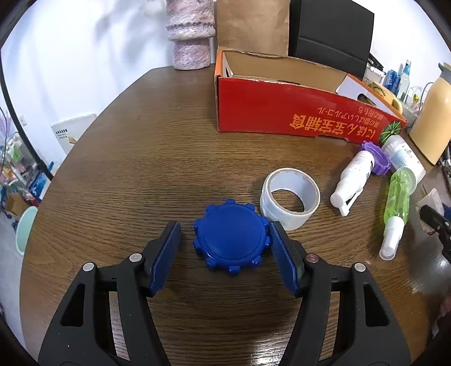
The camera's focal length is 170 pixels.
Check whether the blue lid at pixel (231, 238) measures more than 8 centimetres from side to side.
no
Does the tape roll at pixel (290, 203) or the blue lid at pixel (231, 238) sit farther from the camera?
the tape roll
